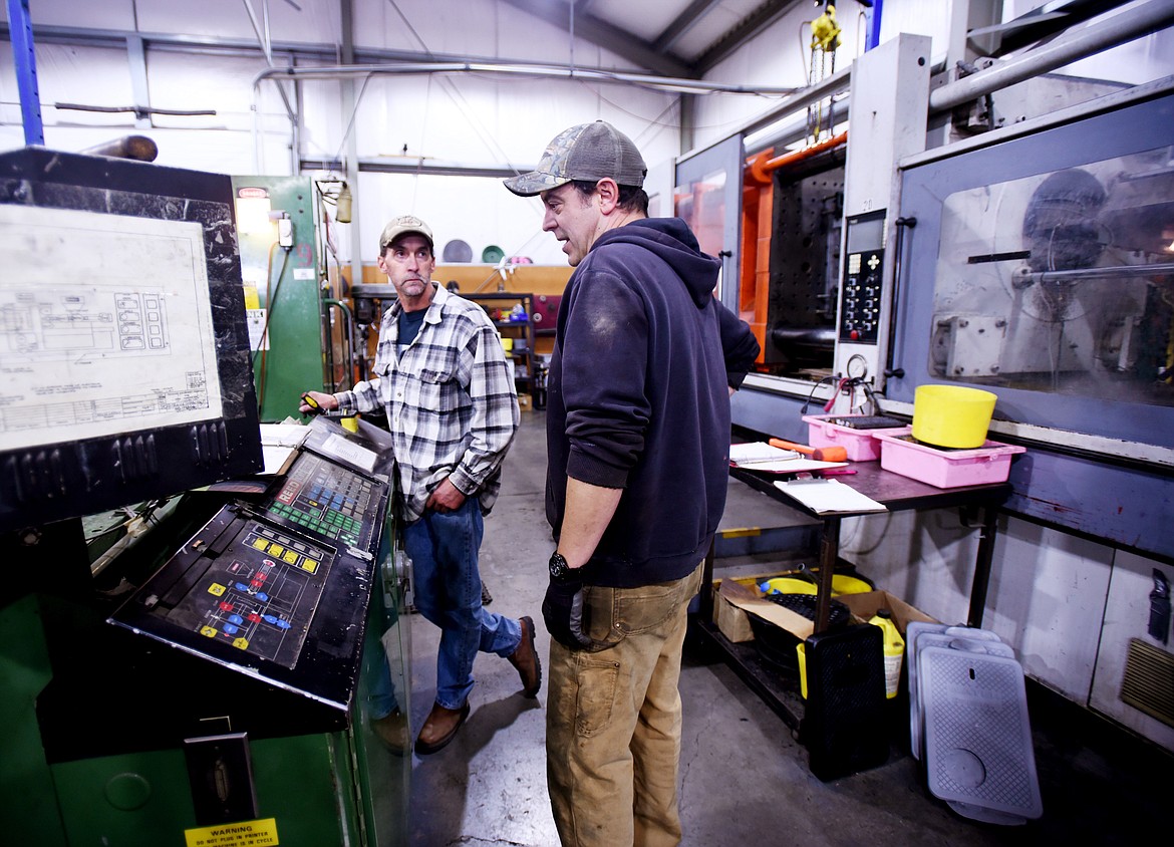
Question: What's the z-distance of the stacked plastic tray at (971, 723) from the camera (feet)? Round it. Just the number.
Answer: 5

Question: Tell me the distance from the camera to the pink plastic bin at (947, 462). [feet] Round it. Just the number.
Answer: 6

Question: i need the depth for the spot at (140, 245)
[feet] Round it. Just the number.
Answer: 3

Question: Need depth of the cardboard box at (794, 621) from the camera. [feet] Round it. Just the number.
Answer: 7

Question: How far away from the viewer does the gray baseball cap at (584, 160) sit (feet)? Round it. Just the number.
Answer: 4

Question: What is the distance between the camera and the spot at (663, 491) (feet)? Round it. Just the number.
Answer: 4

